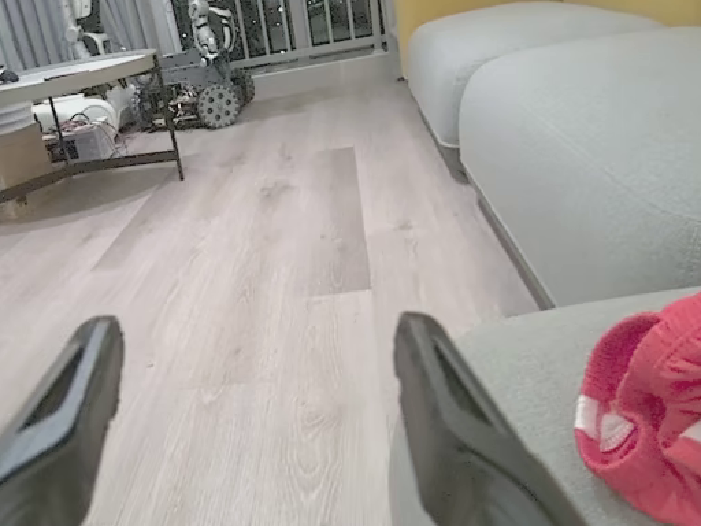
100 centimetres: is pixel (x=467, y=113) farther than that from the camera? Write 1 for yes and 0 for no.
1

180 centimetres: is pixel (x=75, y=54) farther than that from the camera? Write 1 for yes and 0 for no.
1

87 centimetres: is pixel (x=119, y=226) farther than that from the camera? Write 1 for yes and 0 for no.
1

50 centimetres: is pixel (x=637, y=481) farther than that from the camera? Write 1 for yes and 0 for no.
0

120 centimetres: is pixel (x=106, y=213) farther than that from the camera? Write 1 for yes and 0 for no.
1

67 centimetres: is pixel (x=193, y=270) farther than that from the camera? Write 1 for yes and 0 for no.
1

